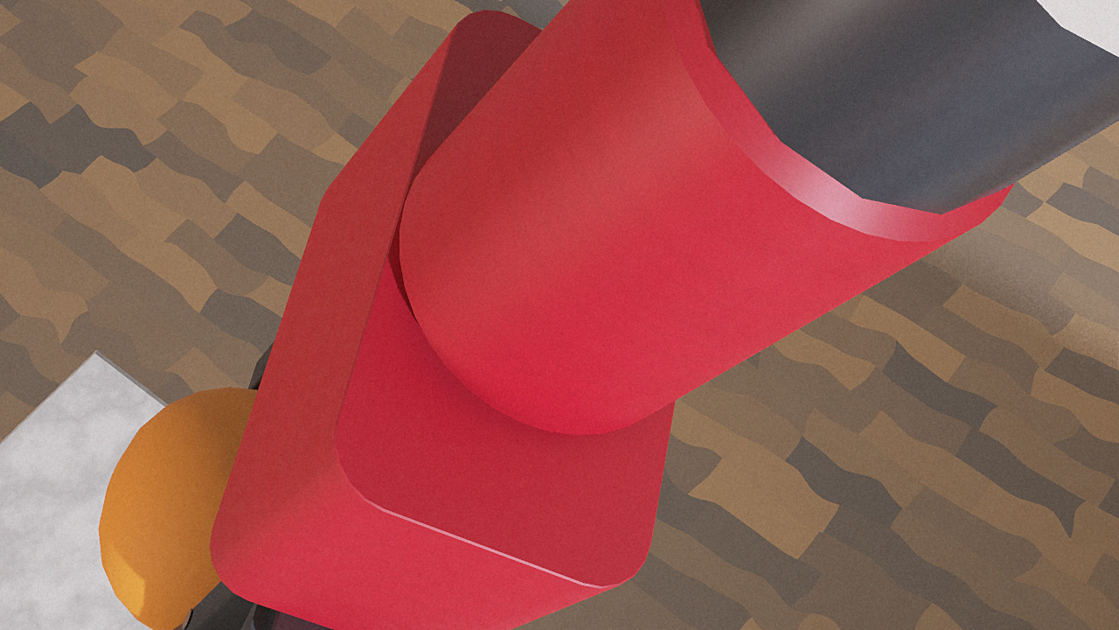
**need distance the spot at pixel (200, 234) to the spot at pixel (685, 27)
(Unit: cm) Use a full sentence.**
A string stretched from the spot at pixel (200, 234) to the spot at pixel (685, 27) would measure 159 cm.

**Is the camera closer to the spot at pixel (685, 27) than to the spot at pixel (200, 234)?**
Yes

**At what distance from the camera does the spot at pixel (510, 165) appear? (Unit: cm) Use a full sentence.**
Seen from the camera, the spot at pixel (510, 165) lies at a depth of 18 cm.

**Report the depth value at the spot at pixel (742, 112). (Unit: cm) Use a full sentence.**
Looking through the camera, the spot at pixel (742, 112) is about 15 cm away.

